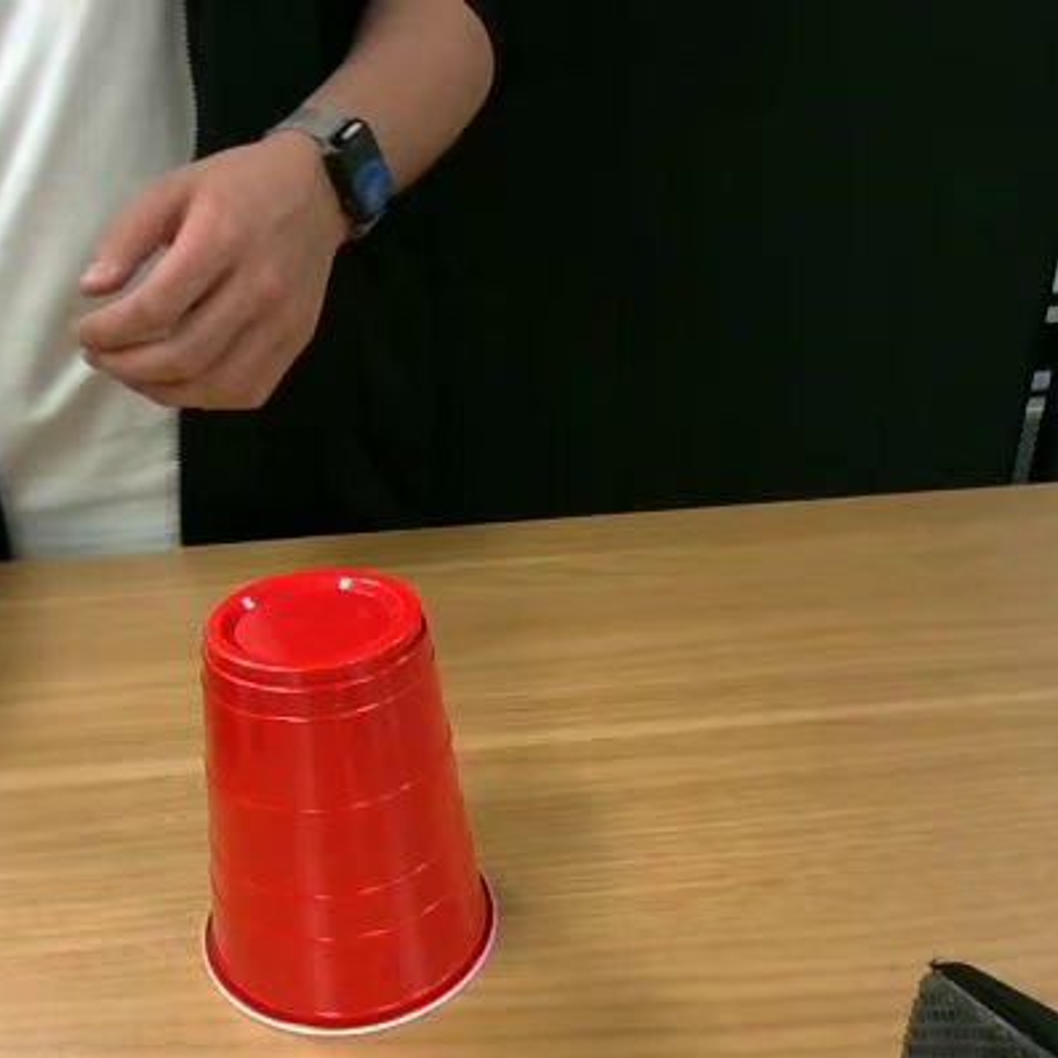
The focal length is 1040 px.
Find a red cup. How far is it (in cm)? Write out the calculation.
Position in the image: (353, 918)
Opposite edges: (346, 571), (351, 1032)
Apparent span = √((351 − 346)² + (1032 − 571)²) = 461 px
Actual span ≈ 13.6 cm
Depth = focal length × actual span ÷ apparent span = 1040 × 13.6 ÷ 461 = 30.7 cm
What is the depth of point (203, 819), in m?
0.400
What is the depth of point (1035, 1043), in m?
0.075
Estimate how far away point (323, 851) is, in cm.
28.0
